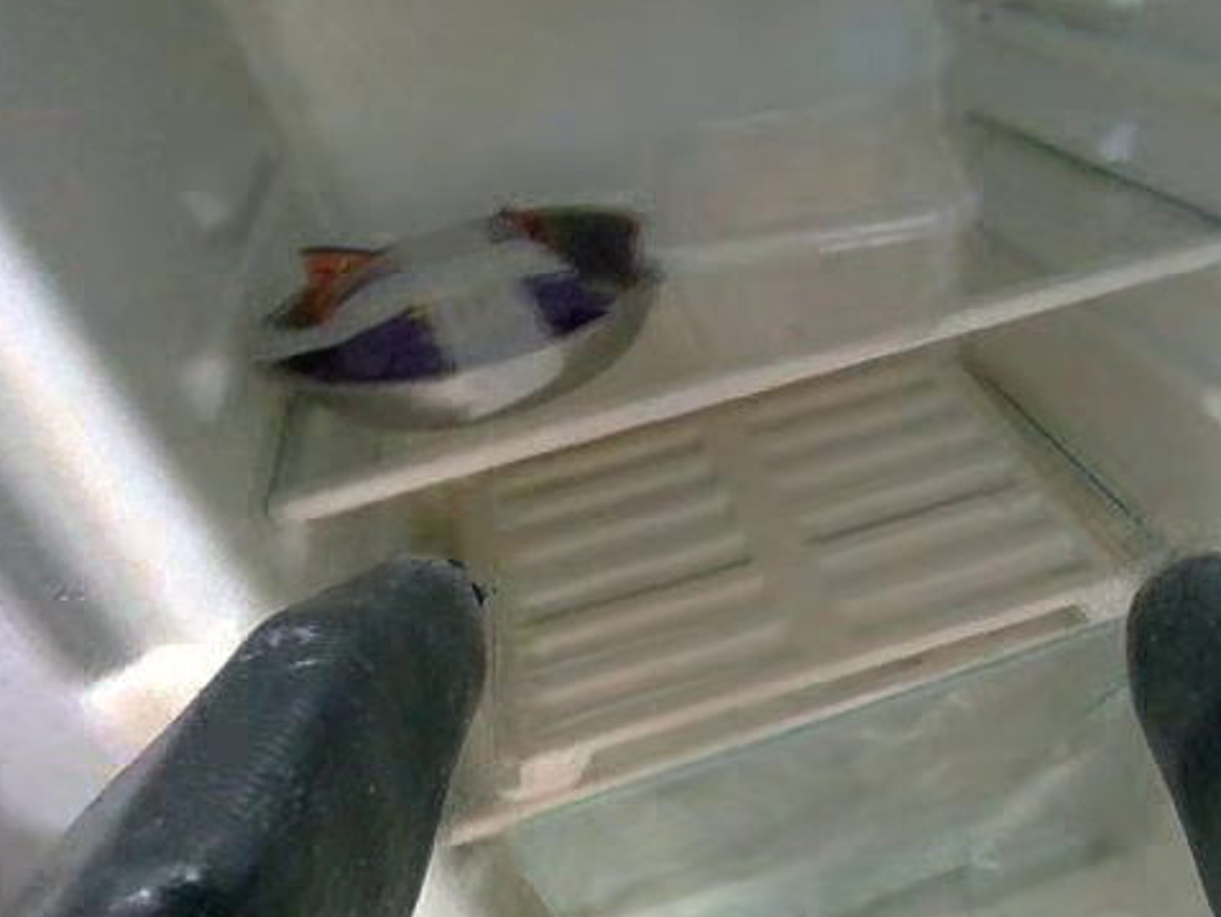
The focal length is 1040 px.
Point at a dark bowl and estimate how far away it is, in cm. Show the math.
Location: (453, 307)
Edge pixels: (257, 360), (656, 283)
Span in pixels = sqrt((656 - 257)^2 + (360 - 283)^2) = 406 px
Real span ≈ 15.7 cm
Depth = focal length * real span / span in pixels = 1040 * 15.7 / 406 = 40.2 cm
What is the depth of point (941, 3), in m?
0.55
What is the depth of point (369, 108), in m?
0.52
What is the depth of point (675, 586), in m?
0.54
